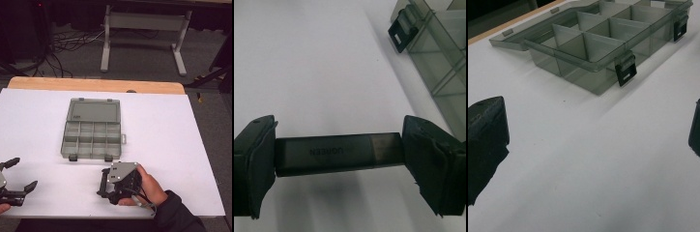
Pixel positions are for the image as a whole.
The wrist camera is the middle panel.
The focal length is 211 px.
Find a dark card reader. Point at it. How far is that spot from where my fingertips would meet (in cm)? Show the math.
Where the fingertips would meet: pixel (338, 128), depth: about 11.2 cm
Dark card reader: pixel (336, 154), depth: about 8.4 cm
Forward = object depth - fingertip depth = 8.4 - 11.2 = -2.8 cm
Right of the fingertips: about -0.3 cm
Down from the fingertips: about 0.9 cm
Straight-line distance = sqrt(forward^2 + right^2 + down^2) = sqrt((-2.8)^2 + (-0.3)^2 + 0.9^2) = 3.0 cm
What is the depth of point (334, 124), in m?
0.15
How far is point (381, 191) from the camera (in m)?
0.13
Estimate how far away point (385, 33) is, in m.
0.20
